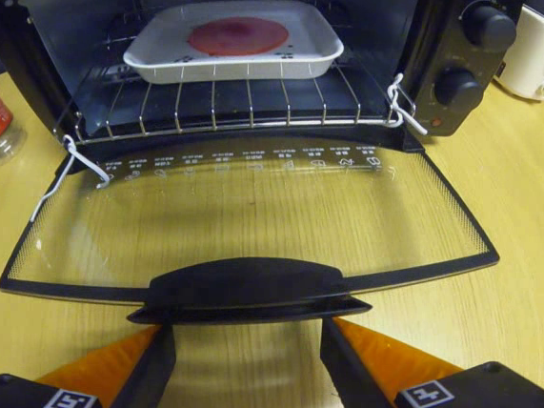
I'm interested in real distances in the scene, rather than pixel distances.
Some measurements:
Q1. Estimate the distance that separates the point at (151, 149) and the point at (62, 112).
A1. 77 mm

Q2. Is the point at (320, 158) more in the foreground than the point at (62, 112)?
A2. no

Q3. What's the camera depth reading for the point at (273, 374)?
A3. 151 mm

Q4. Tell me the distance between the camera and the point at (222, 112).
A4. 200 mm

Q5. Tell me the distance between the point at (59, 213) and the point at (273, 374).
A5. 198 mm

